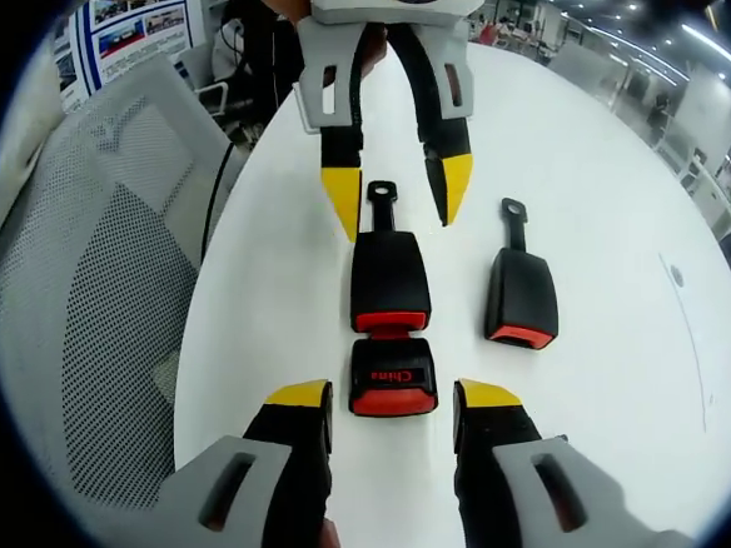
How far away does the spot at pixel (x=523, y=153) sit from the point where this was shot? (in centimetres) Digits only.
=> 31
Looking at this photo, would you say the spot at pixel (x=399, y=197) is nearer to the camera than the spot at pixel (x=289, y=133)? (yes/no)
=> Yes
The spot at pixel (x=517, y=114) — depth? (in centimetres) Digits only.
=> 38
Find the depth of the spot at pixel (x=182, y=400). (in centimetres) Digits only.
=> 15
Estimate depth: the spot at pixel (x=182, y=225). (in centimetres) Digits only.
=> 22
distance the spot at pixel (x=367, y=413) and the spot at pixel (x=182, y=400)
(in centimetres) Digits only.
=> 14
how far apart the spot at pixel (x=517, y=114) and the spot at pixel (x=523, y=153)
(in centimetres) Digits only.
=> 16
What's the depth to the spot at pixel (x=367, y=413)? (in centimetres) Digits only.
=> 14
